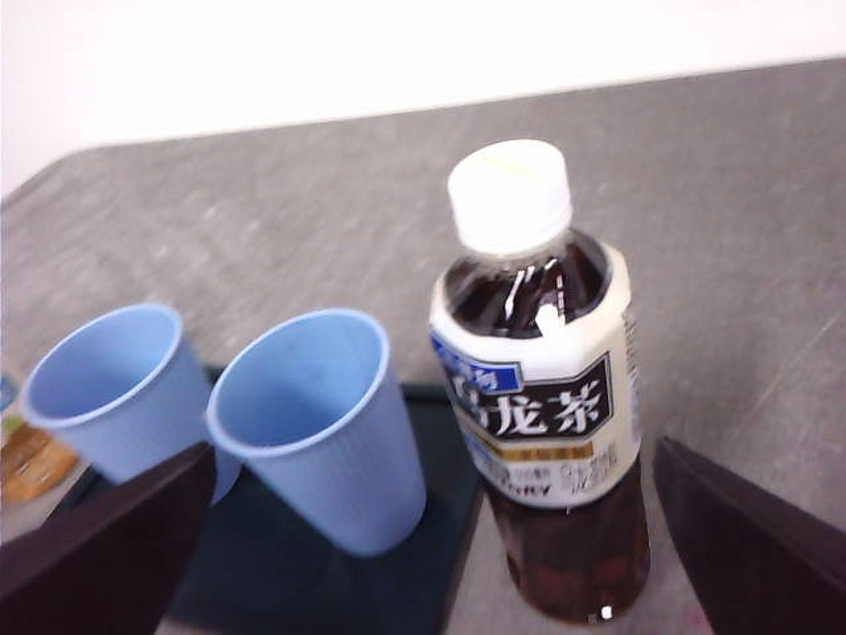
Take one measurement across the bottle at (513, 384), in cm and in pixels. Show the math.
True span ~ 5.6 cm
Edges: (447, 389), (634, 376)
Span in the image = sqrt((634 - 447)**2 + (389 - 376)**2) = 187 px
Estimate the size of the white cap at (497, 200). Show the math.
True span ~ 3.0 cm
Edges: (453, 209), (567, 186)
Span in the image = sqrt((567 - 453)**2 + (209 - 186)**2) = 116 px
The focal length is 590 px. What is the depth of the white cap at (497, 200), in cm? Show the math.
Depth = focal length * true span / span in the image = 590 * 3.0 / 116 = 15.3 cm
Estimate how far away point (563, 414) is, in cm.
17.1
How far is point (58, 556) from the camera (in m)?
0.079
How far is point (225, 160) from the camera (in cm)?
73.5
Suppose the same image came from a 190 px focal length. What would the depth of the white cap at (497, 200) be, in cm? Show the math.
Depth = focal length * true span / span in the image = 190 * 3.0 / 116 = 4.9 cm
